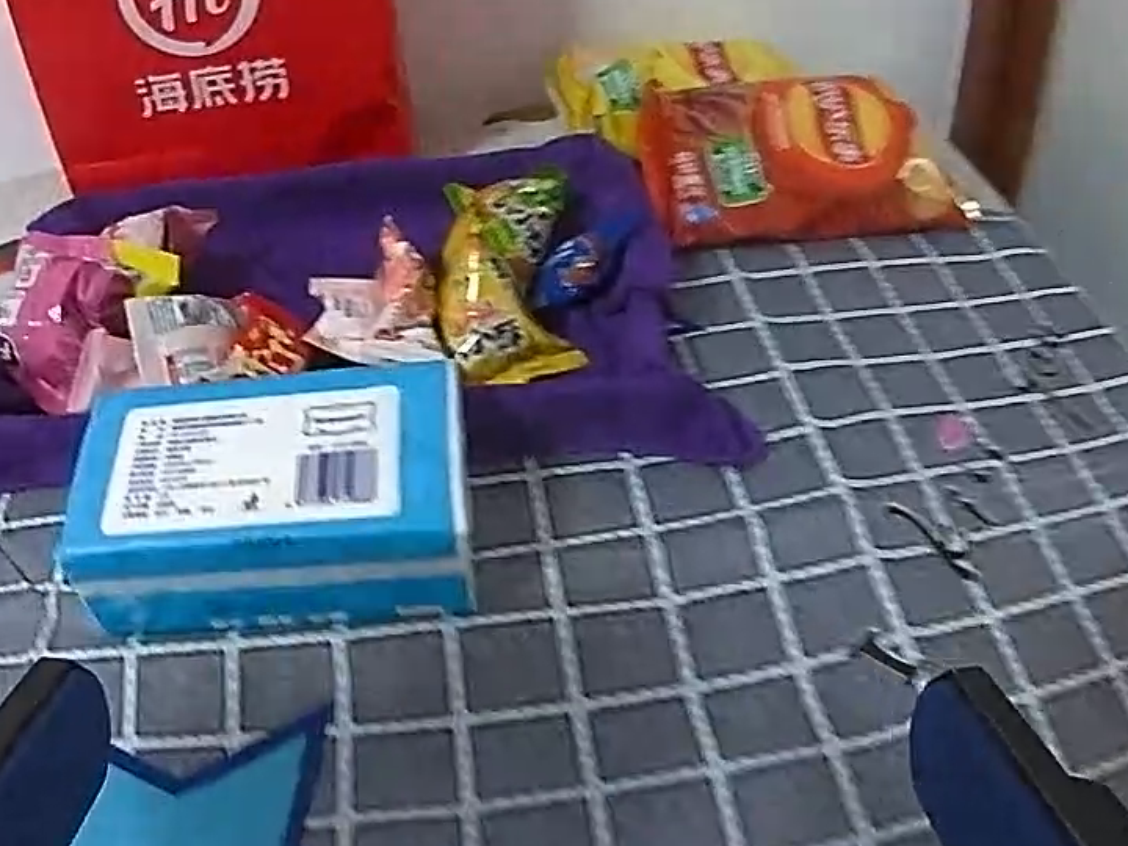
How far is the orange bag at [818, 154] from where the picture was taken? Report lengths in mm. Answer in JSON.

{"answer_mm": 525}

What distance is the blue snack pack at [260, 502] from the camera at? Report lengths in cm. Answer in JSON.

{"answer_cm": 34.0}

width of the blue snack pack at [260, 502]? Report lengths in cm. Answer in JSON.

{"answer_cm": 9.9}

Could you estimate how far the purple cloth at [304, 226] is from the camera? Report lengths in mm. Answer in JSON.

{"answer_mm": 558}

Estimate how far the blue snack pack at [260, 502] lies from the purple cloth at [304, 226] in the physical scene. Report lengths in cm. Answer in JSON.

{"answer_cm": 26.1}

